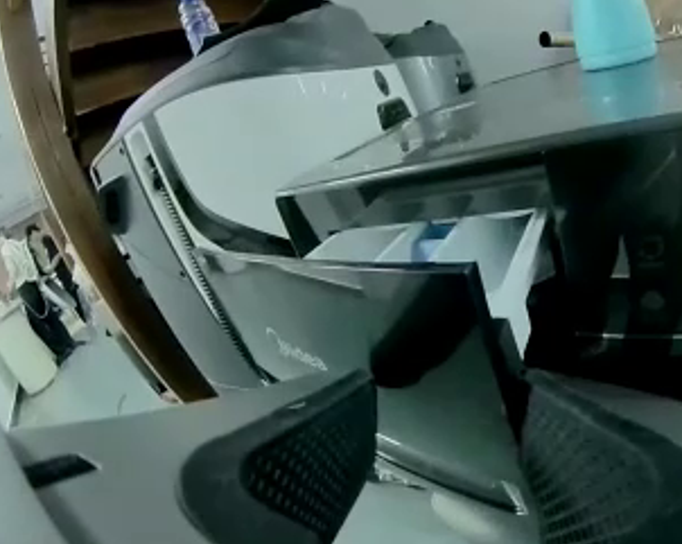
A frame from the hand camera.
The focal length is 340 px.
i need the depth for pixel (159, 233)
659 millimetres

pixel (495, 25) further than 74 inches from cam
nope

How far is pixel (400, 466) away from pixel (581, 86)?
257 millimetres

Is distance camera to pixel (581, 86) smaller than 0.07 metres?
nope

